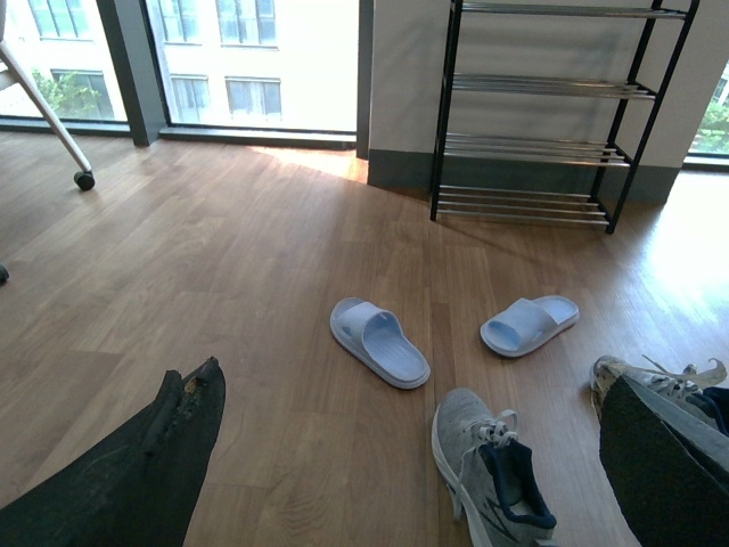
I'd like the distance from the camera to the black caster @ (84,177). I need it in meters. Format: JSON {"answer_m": 1.376}
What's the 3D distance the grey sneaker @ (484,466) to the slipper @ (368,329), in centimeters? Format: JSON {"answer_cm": 32.5}
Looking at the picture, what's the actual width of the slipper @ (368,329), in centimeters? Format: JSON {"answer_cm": 9.4}
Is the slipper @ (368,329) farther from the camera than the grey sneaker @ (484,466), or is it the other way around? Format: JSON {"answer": "slipper"}
